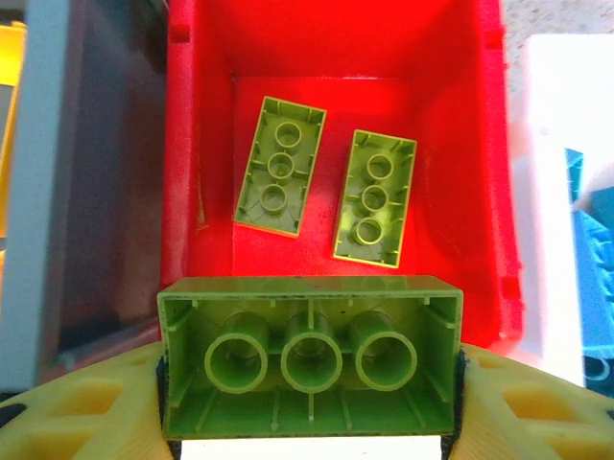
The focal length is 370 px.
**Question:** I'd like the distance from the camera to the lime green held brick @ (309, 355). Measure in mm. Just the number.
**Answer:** 86

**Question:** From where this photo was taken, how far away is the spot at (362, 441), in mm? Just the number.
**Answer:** 193

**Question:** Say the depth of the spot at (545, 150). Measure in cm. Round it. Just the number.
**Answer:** 13

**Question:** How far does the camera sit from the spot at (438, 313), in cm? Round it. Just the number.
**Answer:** 8

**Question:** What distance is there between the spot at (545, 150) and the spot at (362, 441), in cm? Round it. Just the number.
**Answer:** 16

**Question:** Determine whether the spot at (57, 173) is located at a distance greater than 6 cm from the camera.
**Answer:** yes

